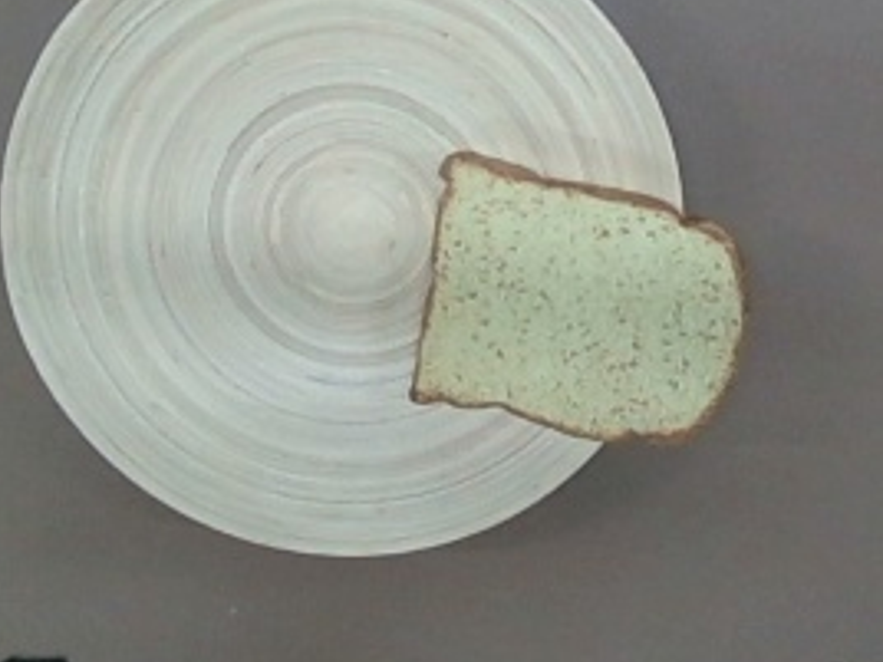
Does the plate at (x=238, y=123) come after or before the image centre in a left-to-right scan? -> Before.
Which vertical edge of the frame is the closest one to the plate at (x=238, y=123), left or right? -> Left.
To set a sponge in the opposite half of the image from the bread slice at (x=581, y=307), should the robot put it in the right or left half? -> Left.
